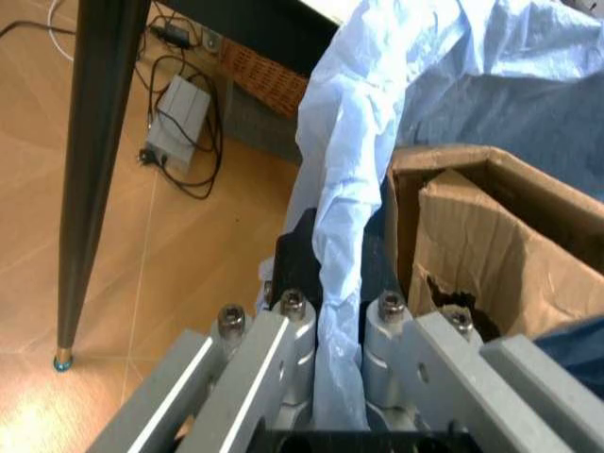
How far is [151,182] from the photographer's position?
2.961 feet

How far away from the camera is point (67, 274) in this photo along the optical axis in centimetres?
43.7

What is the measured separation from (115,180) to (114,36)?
70.8cm

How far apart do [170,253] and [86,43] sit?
0.653 meters

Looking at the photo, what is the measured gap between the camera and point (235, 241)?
97.0 centimetres

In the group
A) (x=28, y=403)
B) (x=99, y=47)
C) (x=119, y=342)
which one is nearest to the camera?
(x=99, y=47)

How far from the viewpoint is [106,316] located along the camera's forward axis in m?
0.724

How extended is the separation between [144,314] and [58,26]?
0.738 meters

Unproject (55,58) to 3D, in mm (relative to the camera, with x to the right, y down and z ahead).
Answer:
(-724, -374, 888)

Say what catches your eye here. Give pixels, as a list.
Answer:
- crinkled light-blue bag (343, 245)

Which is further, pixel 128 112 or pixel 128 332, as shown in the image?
pixel 128 112

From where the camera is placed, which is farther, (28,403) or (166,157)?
(166,157)

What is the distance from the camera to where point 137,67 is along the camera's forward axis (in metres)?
1.023

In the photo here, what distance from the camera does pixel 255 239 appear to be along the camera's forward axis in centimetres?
101.0

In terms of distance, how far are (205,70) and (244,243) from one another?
554 millimetres

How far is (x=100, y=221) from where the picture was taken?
1.289 ft

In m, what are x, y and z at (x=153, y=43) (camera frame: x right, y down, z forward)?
(-0.532, -0.498, 1.090)

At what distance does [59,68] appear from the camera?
2.910 ft
